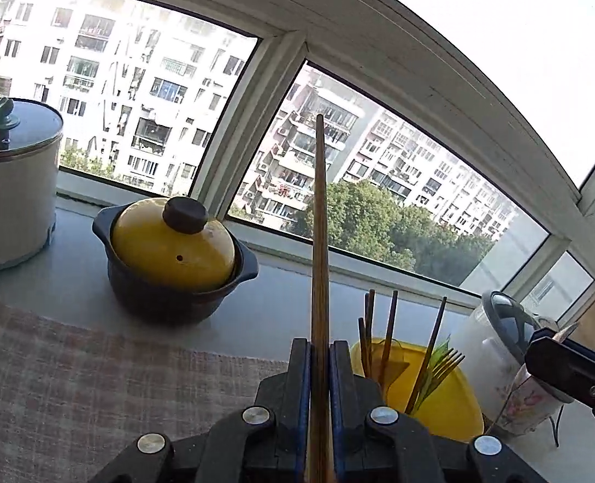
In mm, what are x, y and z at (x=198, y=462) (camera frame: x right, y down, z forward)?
(-24, 50, 63)

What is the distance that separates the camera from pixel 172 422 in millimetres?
267

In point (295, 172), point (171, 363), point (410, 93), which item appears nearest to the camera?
point (171, 363)

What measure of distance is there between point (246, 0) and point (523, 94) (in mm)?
552

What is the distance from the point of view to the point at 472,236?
727 mm

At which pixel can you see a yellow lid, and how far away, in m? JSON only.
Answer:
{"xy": [174, 258], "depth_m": 0.319}

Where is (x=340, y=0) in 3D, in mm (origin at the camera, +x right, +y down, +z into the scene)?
(47, -297, 332)

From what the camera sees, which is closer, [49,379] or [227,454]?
[227,454]

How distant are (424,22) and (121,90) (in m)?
0.464

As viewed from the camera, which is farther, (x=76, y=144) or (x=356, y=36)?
(x=76, y=144)

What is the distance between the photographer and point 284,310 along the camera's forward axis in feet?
1.592

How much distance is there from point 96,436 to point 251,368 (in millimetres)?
195

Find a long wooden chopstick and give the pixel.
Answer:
(319, 258)

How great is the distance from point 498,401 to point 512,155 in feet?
1.425

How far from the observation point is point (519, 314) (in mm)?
507

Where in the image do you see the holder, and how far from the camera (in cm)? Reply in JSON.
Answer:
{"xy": [431, 395], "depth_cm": 31.3}

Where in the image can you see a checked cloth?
(16, 389)

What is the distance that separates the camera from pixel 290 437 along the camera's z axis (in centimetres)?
7.1

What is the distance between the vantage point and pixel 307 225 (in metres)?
0.614

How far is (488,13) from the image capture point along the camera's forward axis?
415 mm

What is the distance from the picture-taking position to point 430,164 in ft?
1.917
